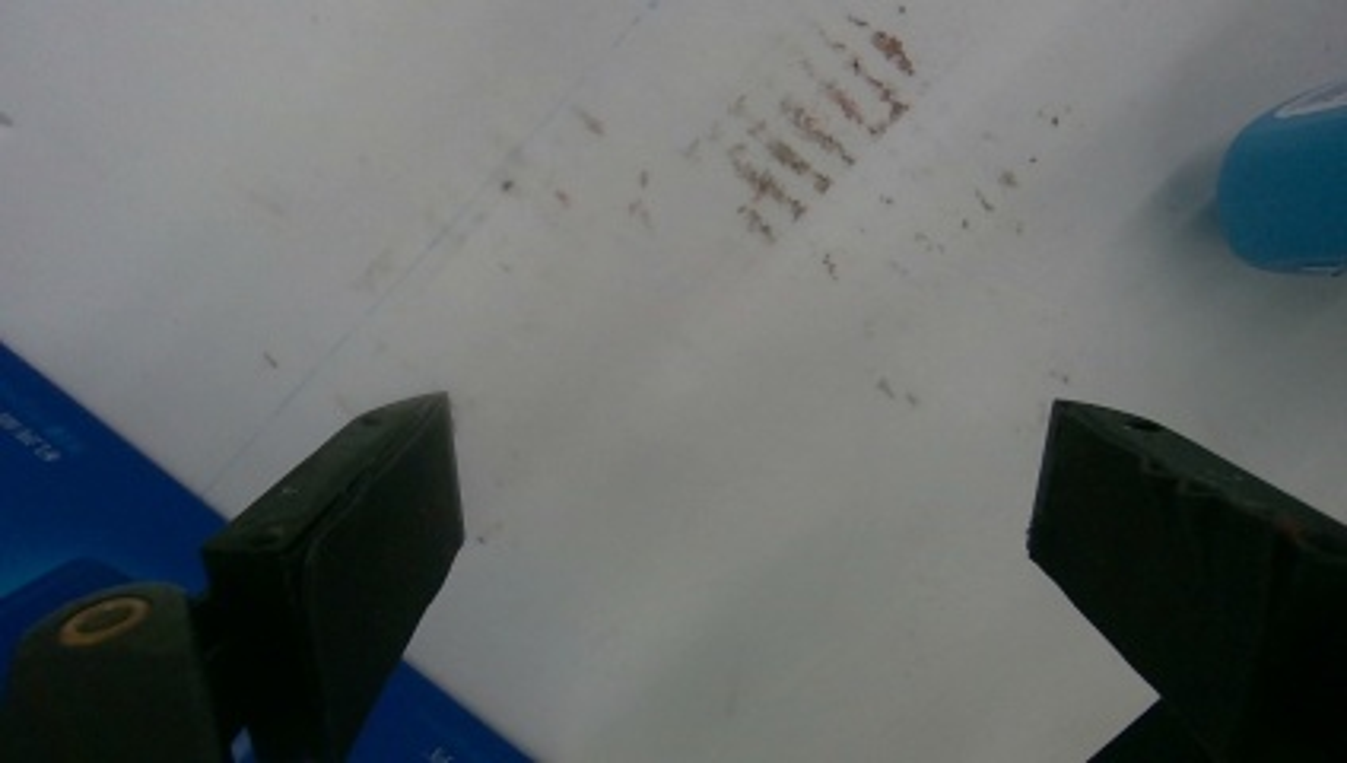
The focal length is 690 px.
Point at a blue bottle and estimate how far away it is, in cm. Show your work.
Location: (1285, 170)
Edge pixels: (1281, 106), (1281, 271)
Apparent size = 271 - 106 = 165 px
Physical size ~ 4.5 cm
Distance from the camera = focal length * physical size / apparent size = 690 * 4.5 / 165 = 18.8 cm
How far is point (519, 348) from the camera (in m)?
0.222
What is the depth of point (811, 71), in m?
0.211
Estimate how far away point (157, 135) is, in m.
0.207
